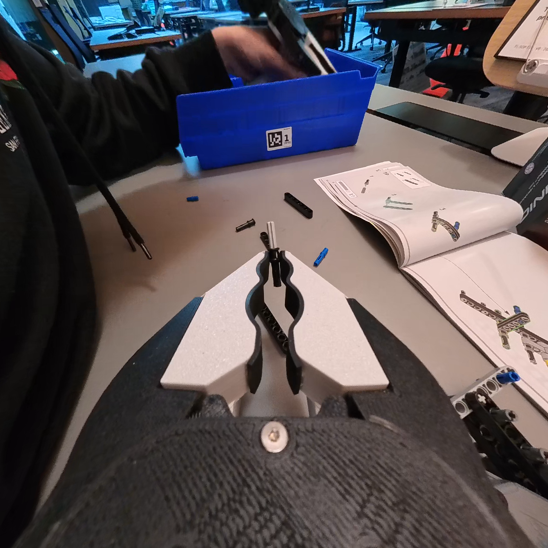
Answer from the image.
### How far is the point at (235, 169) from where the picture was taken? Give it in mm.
376 mm.

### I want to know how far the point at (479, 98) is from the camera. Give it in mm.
1745 mm.

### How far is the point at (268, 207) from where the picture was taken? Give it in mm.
303 mm.

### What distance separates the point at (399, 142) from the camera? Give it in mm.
397 mm.

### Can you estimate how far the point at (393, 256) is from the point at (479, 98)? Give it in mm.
2448 mm.

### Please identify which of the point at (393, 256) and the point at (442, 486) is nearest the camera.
The point at (442, 486).

